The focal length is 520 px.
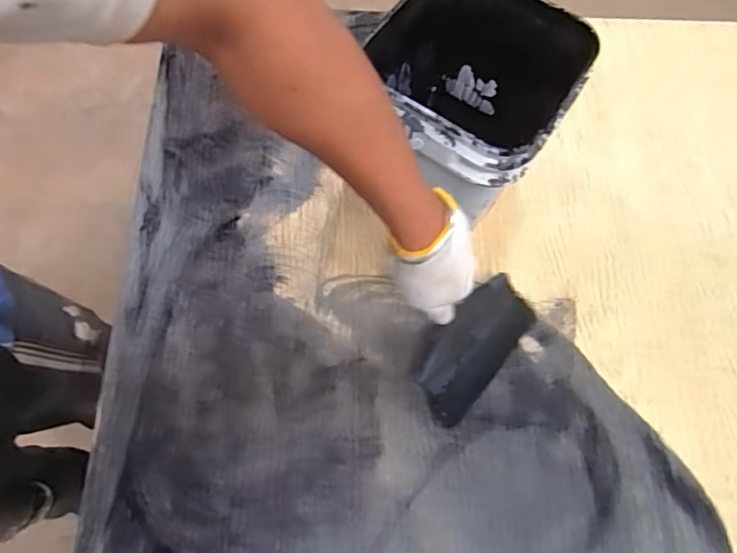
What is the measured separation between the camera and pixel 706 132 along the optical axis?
0.75 m

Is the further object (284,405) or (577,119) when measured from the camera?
(577,119)

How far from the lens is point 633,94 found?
2.534 ft

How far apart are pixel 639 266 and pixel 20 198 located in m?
1.53

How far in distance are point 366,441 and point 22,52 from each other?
5.130 ft

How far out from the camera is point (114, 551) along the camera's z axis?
0.51 metres

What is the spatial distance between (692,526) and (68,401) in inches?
29.88

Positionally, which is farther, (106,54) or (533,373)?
(106,54)

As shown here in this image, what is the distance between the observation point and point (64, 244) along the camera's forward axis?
140.2 cm

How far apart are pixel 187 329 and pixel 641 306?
553 millimetres

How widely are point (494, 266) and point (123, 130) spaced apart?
4.097ft

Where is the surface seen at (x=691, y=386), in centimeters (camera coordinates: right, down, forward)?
(37.6, 12.8, 61.9)

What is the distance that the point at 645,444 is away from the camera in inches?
23.21

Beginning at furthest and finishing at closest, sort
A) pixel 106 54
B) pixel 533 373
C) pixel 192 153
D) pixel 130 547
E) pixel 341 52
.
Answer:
pixel 106 54
pixel 192 153
pixel 533 373
pixel 130 547
pixel 341 52

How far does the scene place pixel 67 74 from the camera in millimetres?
1469

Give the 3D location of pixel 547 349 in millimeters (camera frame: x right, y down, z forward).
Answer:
(212, 87, 623)

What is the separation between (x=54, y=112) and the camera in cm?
146.3

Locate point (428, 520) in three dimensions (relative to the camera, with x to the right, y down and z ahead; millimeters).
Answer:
(62, 255, 544)

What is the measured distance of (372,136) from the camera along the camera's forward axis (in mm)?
372

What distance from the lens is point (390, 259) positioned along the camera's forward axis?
25.54 inches

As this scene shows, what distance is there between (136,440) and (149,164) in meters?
0.35

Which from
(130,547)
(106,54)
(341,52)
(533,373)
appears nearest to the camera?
(341,52)

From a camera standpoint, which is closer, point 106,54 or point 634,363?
point 634,363
